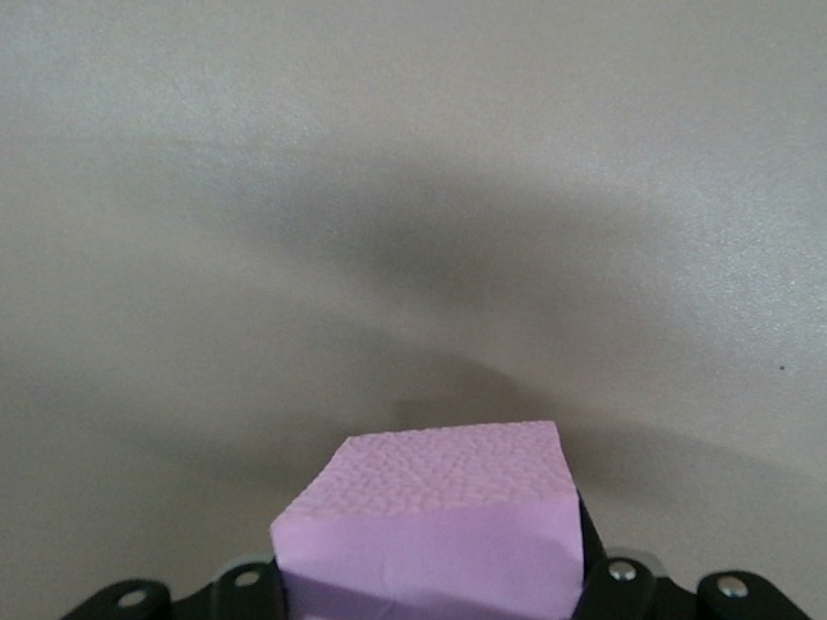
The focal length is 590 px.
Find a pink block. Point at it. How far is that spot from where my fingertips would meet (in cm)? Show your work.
Where the fingertips would meet: pixel (451, 512), depth ~ 16.4 cm
Pink block: pixel (430, 546), depth ~ 11.1 cm
Forward = object depth - fingertip depth = 11.1 - 16.4 = -5.3 cm
Right of the fingertips ~ 0.0 cm
Down from the fingertips ~ -1.3 cm
Distance = sqrt(forward**2 + right**2 + down**2) = sqrt((-5.3)**2 + 0.0**2 + (-1.3)**2) = 5.5 cm
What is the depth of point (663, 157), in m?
0.193
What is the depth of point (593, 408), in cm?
20.4
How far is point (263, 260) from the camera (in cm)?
22.3
